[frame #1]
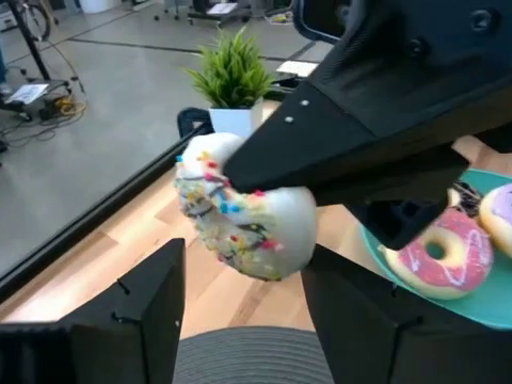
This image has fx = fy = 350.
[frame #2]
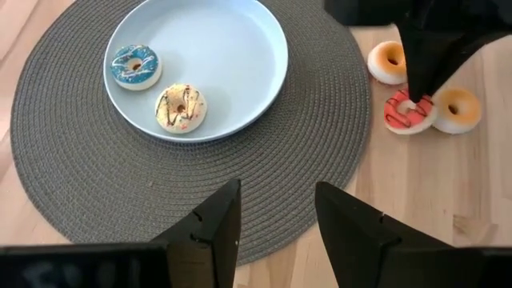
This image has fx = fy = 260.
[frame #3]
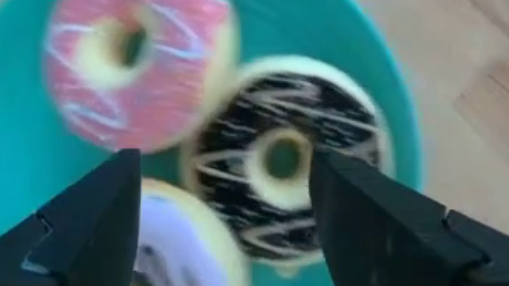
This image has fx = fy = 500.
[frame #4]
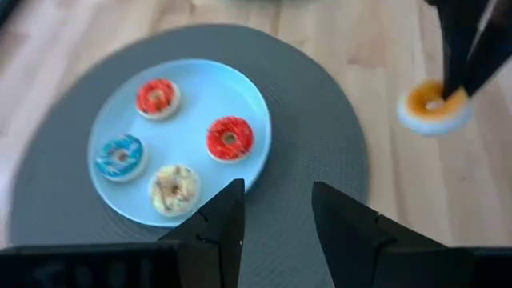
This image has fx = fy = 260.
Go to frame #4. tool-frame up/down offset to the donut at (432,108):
Up: 2.1 cm
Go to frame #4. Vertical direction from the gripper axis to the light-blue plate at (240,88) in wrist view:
Up
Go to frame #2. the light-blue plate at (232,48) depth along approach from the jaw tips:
20.2 cm
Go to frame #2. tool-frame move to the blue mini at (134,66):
Left: 13.6 cm, up: 4.3 cm, forward: 17.6 cm
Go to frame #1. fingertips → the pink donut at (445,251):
27.3 cm
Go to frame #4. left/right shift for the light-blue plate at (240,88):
Left: 3.0 cm
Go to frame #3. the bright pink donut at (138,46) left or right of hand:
Left
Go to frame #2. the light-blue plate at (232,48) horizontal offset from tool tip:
Left: 3.8 cm
